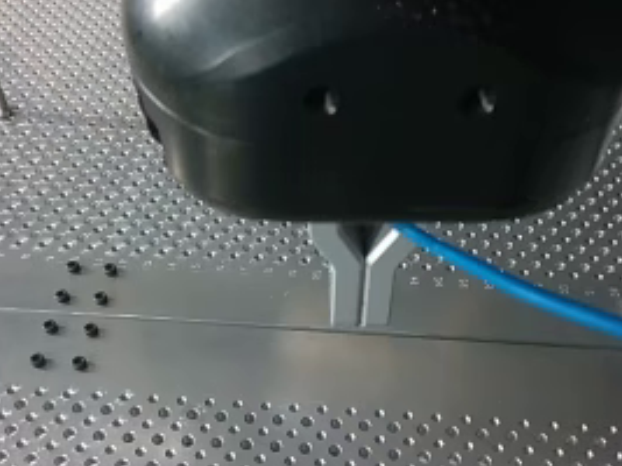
**Question:** Give me the direct distance from point (x=539, y=238) to point (x=180, y=299). (Unit: cm) Digits only.
**Answer:** 30.8

**Question:** If I drew a straight line from point (x=26, y=446) to point (x=525, y=346), how long would it be (cm)? Digits only.
**Answer:** 36.3

**Question:** Say whether point (x=180, y=299) is located less than 73 cm from the camera that shot this. Yes or no?
**Answer:** Yes.

**Question:** distance camera point (x=283, y=329)
(Unit: cm) Digits only.
**Answer:** 53.8

**Question:** Distance to point (x=539, y=238) exceeds distance to point (x=26, y=446) by how much (cm)? Digits only.
**Answer:** 14.4

**Question:** How far away from the viewer does point (x=590, y=327) sit (cm)? Digits only.
**Answer:** 54.6

**Question:** Distance of point (x=525, y=346) from the lens (cm)? Digits only.
**Answer:** 53.3

